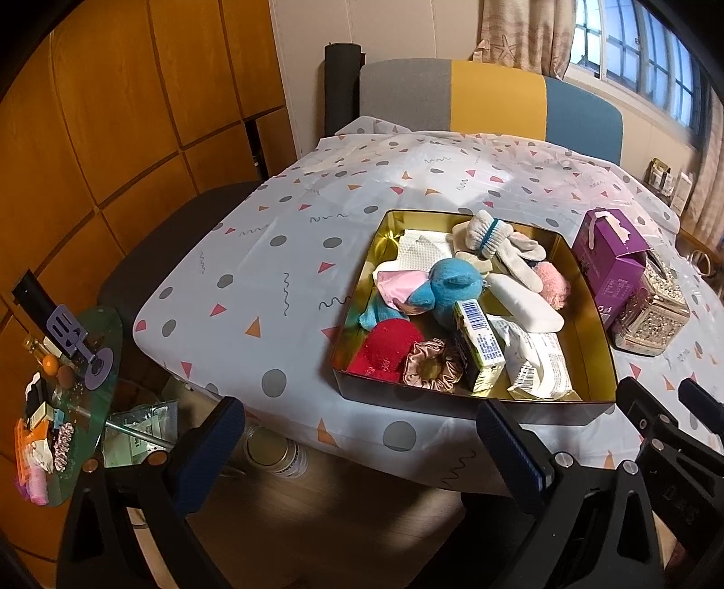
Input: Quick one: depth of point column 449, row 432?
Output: approx. 227 millimetres
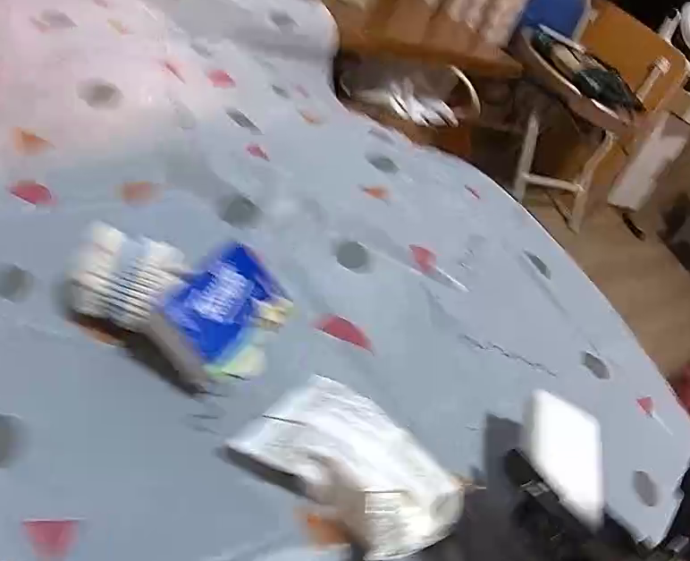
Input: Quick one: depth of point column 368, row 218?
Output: approx. 474 millimetres
